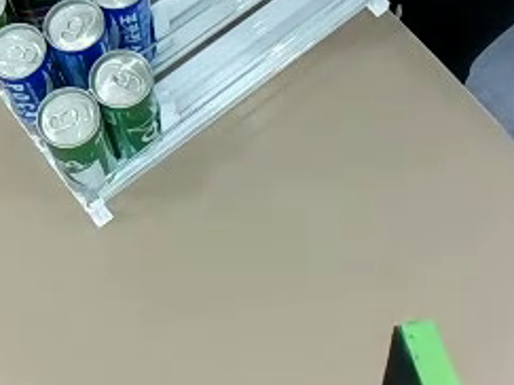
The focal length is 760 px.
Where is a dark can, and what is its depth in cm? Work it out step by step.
Location: (17, 51)
Edge pixels: (2, 85), (49, 56)
Apparent span = sqrt((49 - 2)^2 + (85 - 56)^2) = 55 px
True span ≈ 4.6 cm
Depth = focal length * true span / apparent span = 760 * 4.6 / 55 = 63.6 cm
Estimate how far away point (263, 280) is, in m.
0.688
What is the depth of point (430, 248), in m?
0.690
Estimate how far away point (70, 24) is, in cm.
63.2
